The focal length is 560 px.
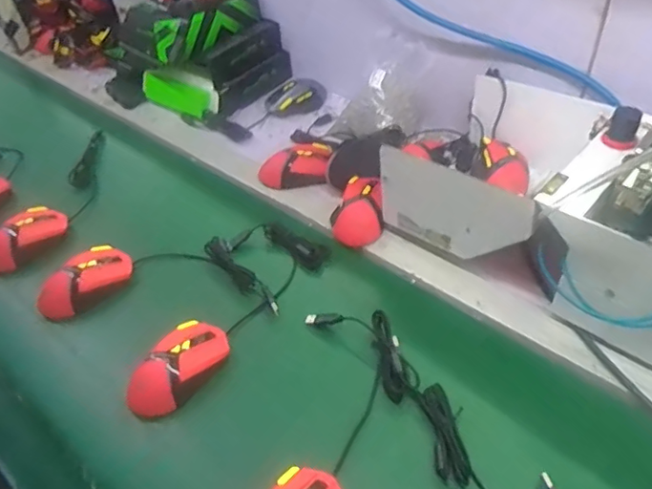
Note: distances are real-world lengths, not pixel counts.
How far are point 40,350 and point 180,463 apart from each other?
0.775ft

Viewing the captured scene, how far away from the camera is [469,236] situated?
65.6 centimetres

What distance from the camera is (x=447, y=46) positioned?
81.7cm

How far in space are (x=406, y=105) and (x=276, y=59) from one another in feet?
1.03

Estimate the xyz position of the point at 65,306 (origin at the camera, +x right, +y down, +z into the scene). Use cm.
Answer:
(-34.5, 8.1, 73.4)

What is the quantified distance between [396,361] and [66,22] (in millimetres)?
1228

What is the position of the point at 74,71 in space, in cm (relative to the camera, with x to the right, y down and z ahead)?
(-57.7, -39.8, 127.6)

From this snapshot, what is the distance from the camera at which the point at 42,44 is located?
137.6 cm

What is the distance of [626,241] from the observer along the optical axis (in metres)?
0.53

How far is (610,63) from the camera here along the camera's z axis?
689 mm

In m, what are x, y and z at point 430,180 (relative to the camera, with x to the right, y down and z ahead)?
(0.123, -0.076, 0.658)

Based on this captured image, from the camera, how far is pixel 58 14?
4.476 ft

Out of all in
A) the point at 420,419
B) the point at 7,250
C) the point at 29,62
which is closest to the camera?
the point at 420,419

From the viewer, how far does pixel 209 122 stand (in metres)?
1.01

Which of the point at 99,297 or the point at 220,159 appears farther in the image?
the point at 220,159

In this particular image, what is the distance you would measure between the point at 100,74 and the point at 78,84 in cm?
6.6

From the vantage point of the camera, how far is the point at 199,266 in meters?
0.77

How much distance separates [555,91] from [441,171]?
0.24 metres

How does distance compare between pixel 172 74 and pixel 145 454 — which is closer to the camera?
pixel 145 454

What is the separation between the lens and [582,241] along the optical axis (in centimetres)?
54.6

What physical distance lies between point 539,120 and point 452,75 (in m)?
0.15

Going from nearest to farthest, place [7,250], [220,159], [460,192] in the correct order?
[460,192] < [7,250] < [220,159]

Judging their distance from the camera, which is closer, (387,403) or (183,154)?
(387,403)
